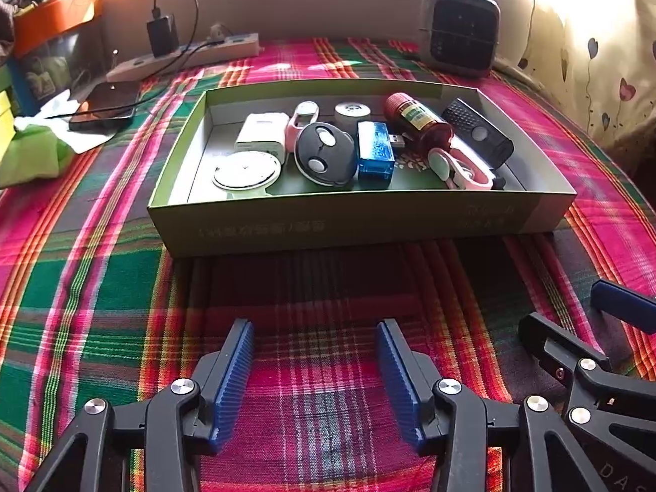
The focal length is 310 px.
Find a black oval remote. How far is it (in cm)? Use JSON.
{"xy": [324, 154], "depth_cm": 17.6}
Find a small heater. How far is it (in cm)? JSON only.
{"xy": [461, 29], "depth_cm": 30.6}
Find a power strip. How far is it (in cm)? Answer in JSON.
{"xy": [186, 57], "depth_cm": 37.1}
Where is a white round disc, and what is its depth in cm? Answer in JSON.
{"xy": [244, 169], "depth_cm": 14.2}
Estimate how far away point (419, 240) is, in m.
0.156
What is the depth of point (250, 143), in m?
0.184
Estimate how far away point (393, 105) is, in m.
0.210
